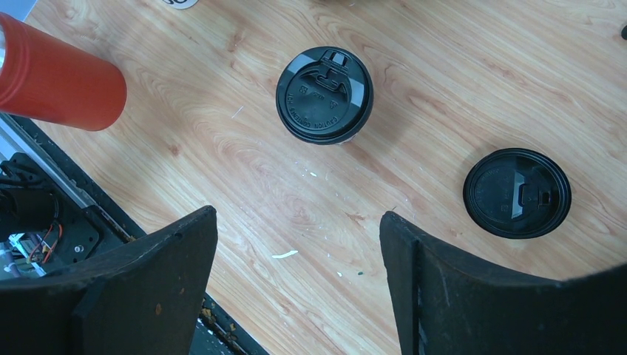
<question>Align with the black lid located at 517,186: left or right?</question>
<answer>The black lid located at 517,186? right.</answer>
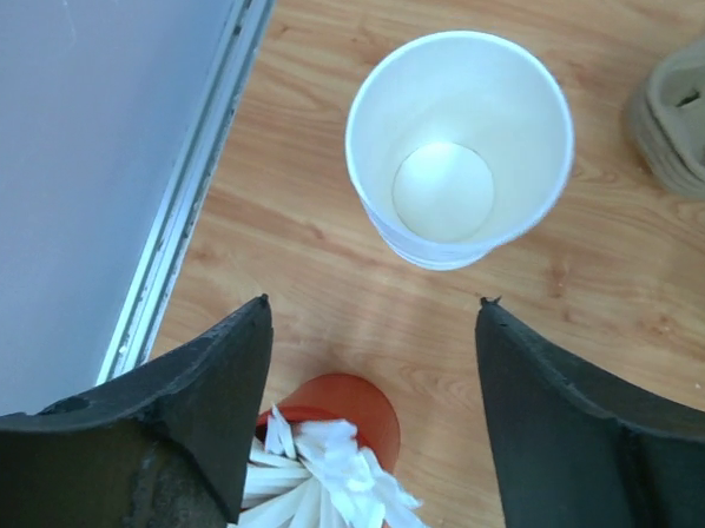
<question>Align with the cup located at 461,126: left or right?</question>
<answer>The cup located at 461,126? right.</answer>
